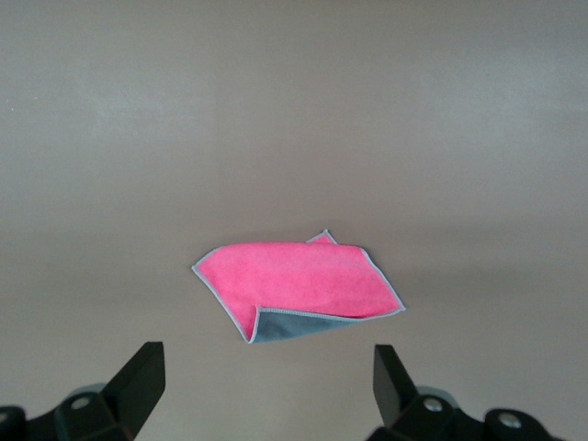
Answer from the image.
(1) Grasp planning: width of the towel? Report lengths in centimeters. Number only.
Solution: 14.9
